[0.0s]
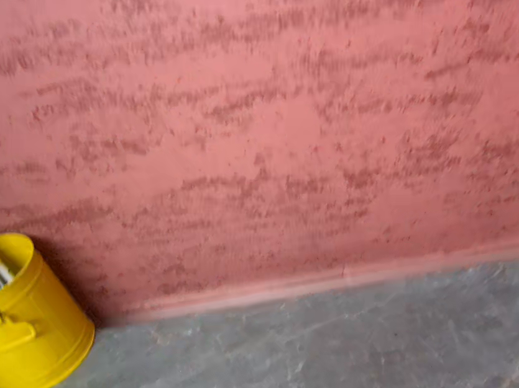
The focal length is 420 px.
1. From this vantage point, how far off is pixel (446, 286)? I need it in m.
0.417 m
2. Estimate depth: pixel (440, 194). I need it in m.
0.425 m
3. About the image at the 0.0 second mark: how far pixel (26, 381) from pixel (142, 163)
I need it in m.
0.226 m
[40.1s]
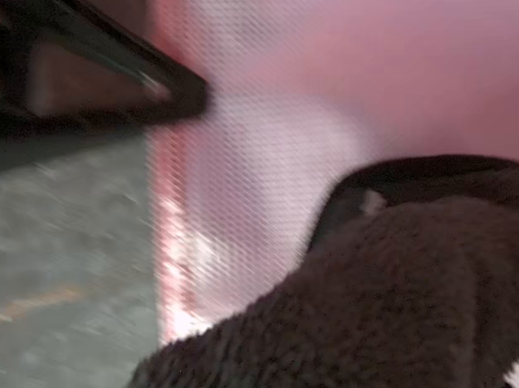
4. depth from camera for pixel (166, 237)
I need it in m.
0.219 m
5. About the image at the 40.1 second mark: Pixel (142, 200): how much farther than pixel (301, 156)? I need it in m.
0.042 m
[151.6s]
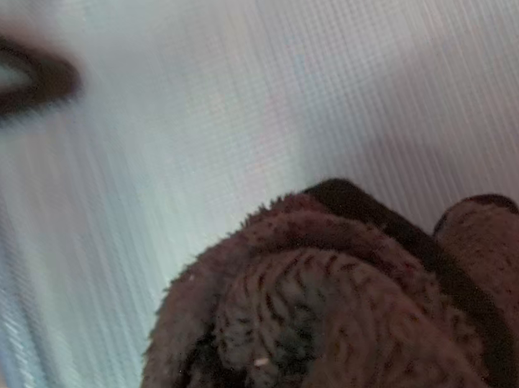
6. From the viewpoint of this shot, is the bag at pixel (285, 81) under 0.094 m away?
no
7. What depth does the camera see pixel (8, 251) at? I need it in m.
0.225 m
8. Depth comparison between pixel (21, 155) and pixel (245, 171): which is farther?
pixel (21, 155)
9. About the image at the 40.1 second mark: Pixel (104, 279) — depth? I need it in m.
0.232 m
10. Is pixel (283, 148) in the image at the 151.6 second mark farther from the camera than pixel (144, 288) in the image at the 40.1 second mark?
no
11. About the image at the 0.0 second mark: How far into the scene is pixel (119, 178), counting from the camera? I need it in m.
0.429 m
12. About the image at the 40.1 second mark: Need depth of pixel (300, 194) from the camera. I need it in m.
0.184 m
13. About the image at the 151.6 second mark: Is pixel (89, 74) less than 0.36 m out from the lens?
yes
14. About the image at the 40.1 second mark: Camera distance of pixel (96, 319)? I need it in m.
0.232 m
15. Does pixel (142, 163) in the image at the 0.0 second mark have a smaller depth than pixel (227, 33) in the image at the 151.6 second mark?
no
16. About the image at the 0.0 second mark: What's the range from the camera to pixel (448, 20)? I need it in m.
0.336 m
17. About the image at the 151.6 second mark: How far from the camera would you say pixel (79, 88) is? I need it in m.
0.222 m
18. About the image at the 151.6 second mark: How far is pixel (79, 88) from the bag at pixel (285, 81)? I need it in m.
0.098 m
